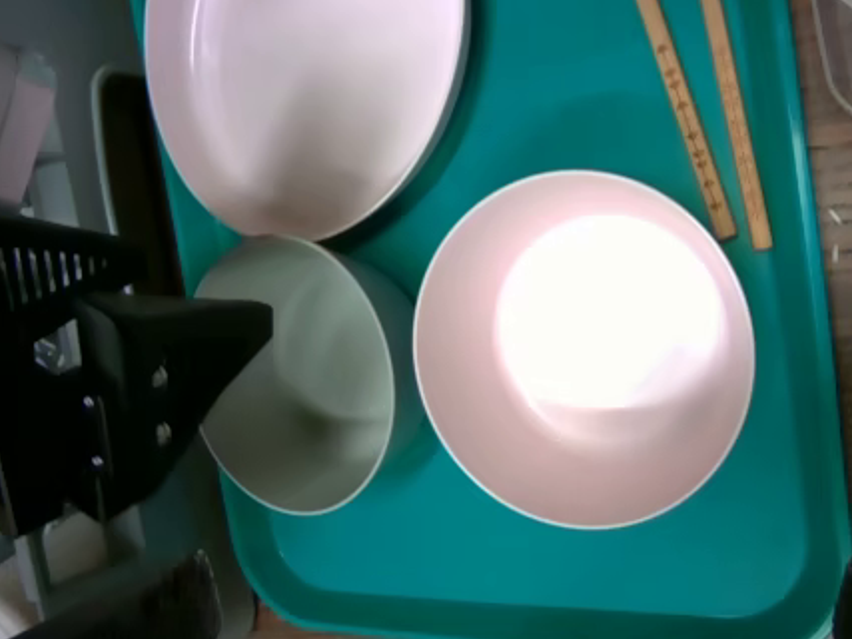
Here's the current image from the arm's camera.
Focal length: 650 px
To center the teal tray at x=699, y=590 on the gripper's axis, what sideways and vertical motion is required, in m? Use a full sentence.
The alignment correction needed for the teal tray at x=699, y=590 in gripper coordinates is 0.068 m to the right and 0.121 m down.
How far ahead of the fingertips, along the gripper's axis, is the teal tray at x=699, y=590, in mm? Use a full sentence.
Along where the gripper points, the separation between its tips and the teal tray at x=699, y=590 is 120 mm.
